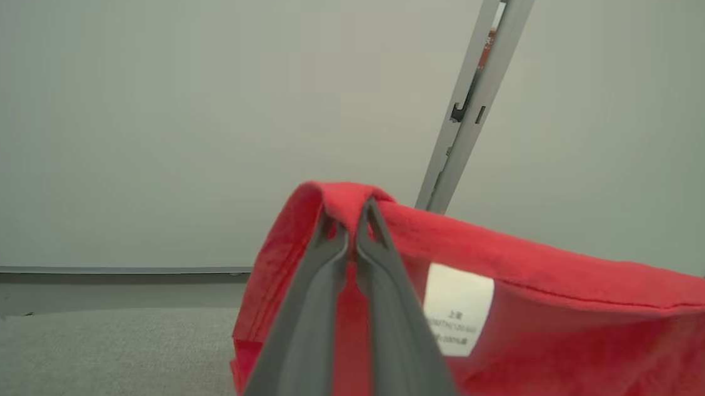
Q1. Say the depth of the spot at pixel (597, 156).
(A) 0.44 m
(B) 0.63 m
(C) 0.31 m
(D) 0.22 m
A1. (B)

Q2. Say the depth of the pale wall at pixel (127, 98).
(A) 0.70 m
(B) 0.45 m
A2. (B)

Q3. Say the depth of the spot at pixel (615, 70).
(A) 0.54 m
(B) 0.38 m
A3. (A)

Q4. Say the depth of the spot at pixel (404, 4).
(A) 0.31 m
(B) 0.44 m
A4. (B)

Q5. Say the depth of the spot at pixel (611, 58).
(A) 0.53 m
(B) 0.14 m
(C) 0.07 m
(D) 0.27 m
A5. (A)

